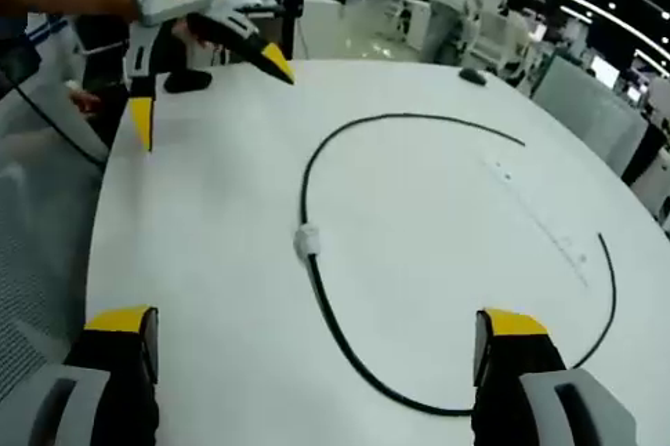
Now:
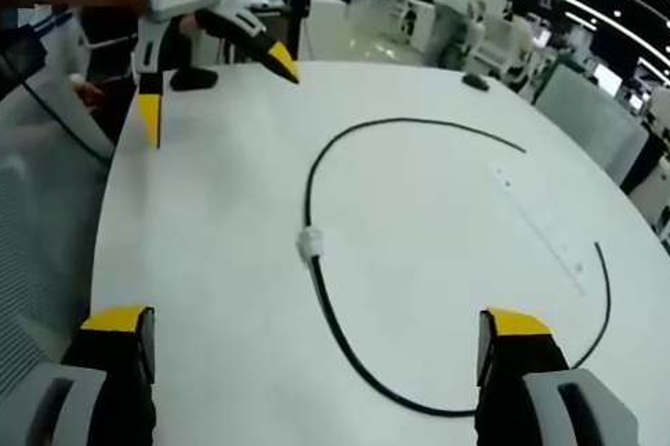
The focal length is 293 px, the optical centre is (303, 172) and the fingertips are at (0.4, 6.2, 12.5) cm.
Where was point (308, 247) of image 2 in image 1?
[305, 245]
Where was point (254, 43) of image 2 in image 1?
[247, 45]
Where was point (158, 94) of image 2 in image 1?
[150, 97]
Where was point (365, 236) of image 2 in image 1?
[365, 230]
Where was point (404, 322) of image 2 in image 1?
[407, 317]
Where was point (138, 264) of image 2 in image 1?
[135, 264]
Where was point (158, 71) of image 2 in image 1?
[149, 74]
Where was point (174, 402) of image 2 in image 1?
[176, 402]
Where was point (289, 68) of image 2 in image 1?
[283, 68]
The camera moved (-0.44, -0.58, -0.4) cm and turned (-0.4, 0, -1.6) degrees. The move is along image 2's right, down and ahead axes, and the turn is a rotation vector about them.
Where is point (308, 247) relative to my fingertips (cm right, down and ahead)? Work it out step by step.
Match in image 1: (305, 245)
Lens distortion: small
Corrected for the turn = (305, 245) rotated by (0.4, 0, 1.6) degrees = (303, 243)
Shift in x = 303 - 308 = -5 px, too small to triangulate
Depth by eye ≈ 28.2 cm
Right of the camera ≈ 0.5 cm
Down from the camera ≈ 7.4 cm
Offset = (right, down, depth) - fingertips = (0.5, 7.4, 28.2) - (0.4, 6.2, 12.5) = (0.1, 1.2, 15.7) cm
Is that point where the fingertips would close? no
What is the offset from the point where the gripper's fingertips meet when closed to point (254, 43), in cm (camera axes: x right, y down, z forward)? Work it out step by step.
Match in image 1: (247, 45)
Lens distortion: small
Corrected for the turn = (247, 45) rotated by (0.4, 0, 1.6) degrees = (250, 41)
Shift in x = 250 - 254 = -4 px, too small to triangulate
Depth by eye ≈ 28.4 cm
Right of the camera ≈ -5.1 cm
Down from the camera ≈ -13.5 cm
Offset = (right, down, depth) - fingertips = (-5.1, -13.5, 28.4) - (0.4, 6.2, 12.5) = (-5.5, -19.7, 15.9) cm
Is that point where the fingertips would close? no
